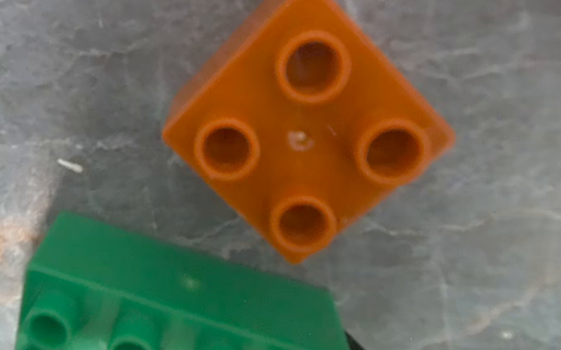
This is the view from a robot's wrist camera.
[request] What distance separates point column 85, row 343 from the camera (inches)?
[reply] About 3.2 inches.
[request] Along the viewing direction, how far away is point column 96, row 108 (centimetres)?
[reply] About 8.2 centimetres.
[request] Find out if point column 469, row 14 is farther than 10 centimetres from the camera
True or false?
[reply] False.
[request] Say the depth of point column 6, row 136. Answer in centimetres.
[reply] About 8.2 centimetres.
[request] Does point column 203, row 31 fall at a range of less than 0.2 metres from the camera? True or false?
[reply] True.
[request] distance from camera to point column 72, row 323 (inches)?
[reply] About 3.0 inches.
